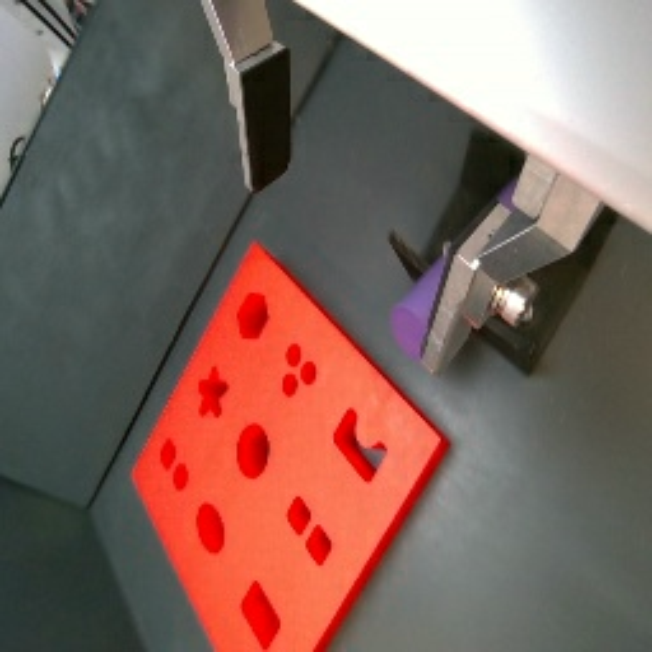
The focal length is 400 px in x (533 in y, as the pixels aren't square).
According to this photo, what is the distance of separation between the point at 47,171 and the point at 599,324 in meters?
0.533

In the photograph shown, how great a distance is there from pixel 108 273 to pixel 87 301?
3.4cm

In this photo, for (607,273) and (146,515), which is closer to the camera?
(607,273)

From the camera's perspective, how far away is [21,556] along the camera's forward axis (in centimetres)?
43.2

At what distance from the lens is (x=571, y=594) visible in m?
0.280

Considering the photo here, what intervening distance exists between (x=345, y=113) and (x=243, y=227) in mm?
153

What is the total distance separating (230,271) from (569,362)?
1.148 ft

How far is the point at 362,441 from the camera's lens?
1.037 ft

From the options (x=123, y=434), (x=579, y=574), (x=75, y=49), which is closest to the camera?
(x=579, y=574)

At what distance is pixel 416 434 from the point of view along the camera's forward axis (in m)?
0.299

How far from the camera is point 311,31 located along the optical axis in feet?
1.467

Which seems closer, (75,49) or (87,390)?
(75,49)

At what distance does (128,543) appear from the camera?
472 millimetres

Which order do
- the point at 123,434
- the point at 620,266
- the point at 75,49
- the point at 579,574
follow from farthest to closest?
1. the point at 123,434
2. the point at 75,49
3. the point at 620,266
4. the point at 579,574

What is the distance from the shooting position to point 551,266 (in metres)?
0.316

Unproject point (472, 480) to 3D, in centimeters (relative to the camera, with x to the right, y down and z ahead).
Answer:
(12.5, 9.2, 32.1)

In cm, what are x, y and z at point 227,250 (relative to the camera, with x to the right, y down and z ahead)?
(-10.9, -7.1, 48.1)

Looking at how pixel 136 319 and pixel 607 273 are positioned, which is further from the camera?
pixel 136 319

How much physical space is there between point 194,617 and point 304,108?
0.439 m

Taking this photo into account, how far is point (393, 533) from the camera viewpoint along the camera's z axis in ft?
1.079

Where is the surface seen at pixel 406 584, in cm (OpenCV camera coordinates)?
(7.3, 15.9, 32.9)

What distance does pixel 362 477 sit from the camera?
0.313 m

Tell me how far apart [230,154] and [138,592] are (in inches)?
15.42
